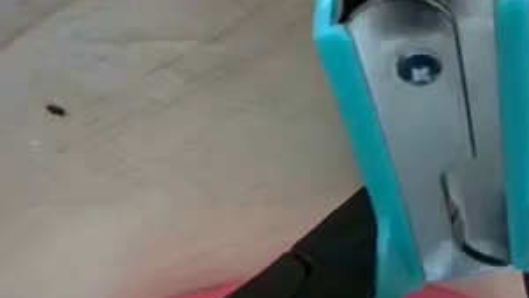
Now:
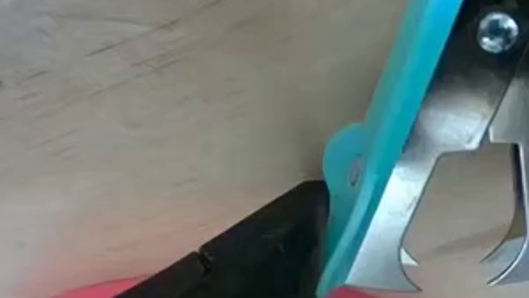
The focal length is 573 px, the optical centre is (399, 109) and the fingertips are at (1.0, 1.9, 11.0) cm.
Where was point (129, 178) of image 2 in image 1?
[197, 192]
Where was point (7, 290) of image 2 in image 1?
out of view
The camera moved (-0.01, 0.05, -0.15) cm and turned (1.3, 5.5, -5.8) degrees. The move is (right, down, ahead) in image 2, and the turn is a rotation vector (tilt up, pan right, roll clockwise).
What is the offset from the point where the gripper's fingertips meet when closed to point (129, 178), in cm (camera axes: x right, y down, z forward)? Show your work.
In image 1: (197, 192)
Lens distortion: small
Without the rotation = (197, 192) rotated by (-1.3, -5.5, 5.8) degrees = (124, 184)
Parallax in y = 184 − 178 = 6 px, too small to triangulate
Depth by eye ≈ 10.2 cm
Right of the camera = (x − centre x) × depth ÷ focal length = (129 − 399) × 10.2 ÷ 573 = -4.8 cm
Down from the camera = (y − centre y) × depth ÷ focal length = (178 − 109) × 10.2 ÷ 573 = 1.2 cm
From the fingertips = (right, down, depth) − fingertips = (-4.8, 1.2, 10.2) − (1.0, 1.9, 11.0) = (-5.8, -0.7, -0.8) cm
Between the fingers? no
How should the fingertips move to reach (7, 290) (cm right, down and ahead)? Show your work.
In image 1: out of view, so can't triangulate
Depth by eye ≈ 12.5 cm
Right of the camera ≈ -8.7 cm
Down from the camera ≈ 4.0 cm
From the fingertips = (right, down, depth) − fingertips = (-8.7, 4.0, 12.5) − (1.0, 1.9, 11.0) = (-9.7, 2.1, 1.5) cm
Between the fingers? no
